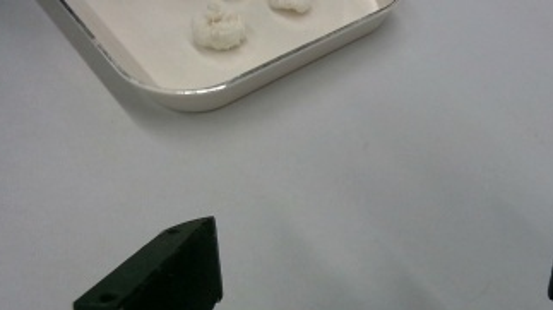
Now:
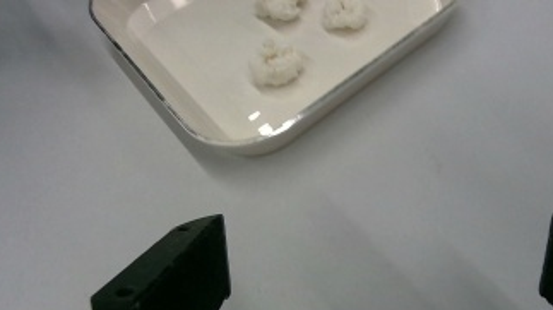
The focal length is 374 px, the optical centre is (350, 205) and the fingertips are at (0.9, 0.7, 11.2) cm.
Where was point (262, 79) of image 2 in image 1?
[203, 40]
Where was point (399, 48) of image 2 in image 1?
[340, 34]
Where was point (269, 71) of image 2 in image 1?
[212, 33]
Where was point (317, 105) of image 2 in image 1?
[258, 70]
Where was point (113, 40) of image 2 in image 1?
out of view
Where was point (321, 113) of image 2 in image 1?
[259, 82]
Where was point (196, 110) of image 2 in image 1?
[127, 58]
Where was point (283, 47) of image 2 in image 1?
[228, 13]
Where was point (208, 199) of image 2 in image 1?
[135, 147]
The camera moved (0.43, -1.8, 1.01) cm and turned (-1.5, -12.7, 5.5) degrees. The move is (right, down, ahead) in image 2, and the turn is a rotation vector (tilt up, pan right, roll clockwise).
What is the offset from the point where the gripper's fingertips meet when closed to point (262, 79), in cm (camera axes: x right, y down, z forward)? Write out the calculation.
Same point in image 1: (203, 40)
Lens distortion: small
Without the rotation = (203, 40) rotated by (1.5, 12.7, -5.5) degrees = (277, 49)
Shift in y = 49 - 79 = -30 px
Pixels from centre = 49 - 205 = -156 px
Depth = (focal length * move down - pixels from centre * move ahead) / shift = (374 * (-1.8) - (-156) * 1.01) / (-30) = (-673.2 - (-157.56)) / (-30) = -515.64 / (-30) = 17.2 cm
Right of the camera = (x - centre x) * depth / focal length = (262 - 350) * 17.2 / 374 = -4.0 cm
Down from the camera = (y - centre y) * depth / focal length = (79 - 205) * 17.2 / 374 = -5.8 cm
From the fingertips = (right, down, depth) - fingertips = (-4.0, -5.8, 17.2) - (0.9, 0.7, 11.2) = (-4.9, -6.5, 6.0) cm
Between the fingers? no
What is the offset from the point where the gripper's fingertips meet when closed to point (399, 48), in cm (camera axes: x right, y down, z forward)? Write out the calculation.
Same point in image 1: (340, 34)
Lens distortion: small
Without the rotation = (340, 34) rotated by (1.5, 12.7, -5.5) degrees = (407, 17)
Shift in y = 17 - 48 = -31 px
Pixels from centre = 17 - 205 = -188 px
Depth = (focal length * move down - pixels from centre * move ahead) / shift = (374 * (-1.8) - (-188) * 1.01) / (-31) = (-673.2 - (-189.88)) / (-31) = -483.32 / (-31) = 15.6 cm
Right of the camera = (x - centre x) * depth / focal length = (399 - 350) * 15.6 / 374 = 2.0 cm
Down from the camera = (y - centre y) * depth / focal length = (48 - 205) * 15.6 / 374 = -6.5 cm
From the fingertips = (right, down, depth) - fingertips = (2.0, -6.5, 15.6) - (0.9, 0.7, 11.2) = (1.1, -7.2, 4.4) cm
Between the fingers? no
